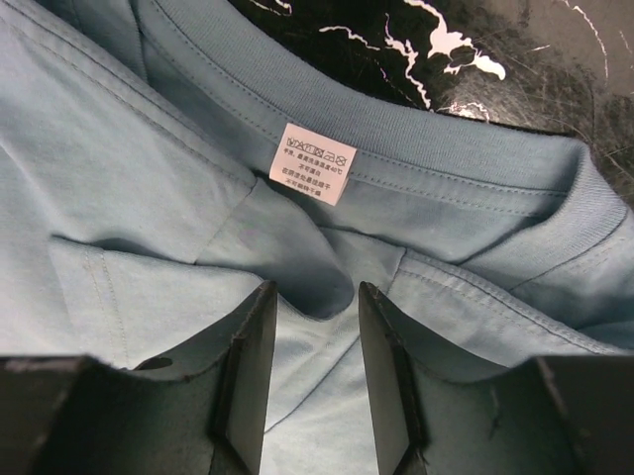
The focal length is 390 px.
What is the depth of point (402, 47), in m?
0.119
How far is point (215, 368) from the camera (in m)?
0.071
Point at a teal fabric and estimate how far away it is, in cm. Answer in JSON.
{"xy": [146, 222], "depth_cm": 15.9}
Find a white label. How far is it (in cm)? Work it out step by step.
Position in the image: (311, 162)
Edges: (276, 150), (347, 177)
Size in the image = sqrt((347 - 276)**2 + (177 - 150)**2) = 76 px
Actual size ~ 2.5 cm
Depth = focal length * actual size / size in the image = 390 * 2.5 / 76 = 12.8 cm
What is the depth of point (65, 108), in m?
0.132
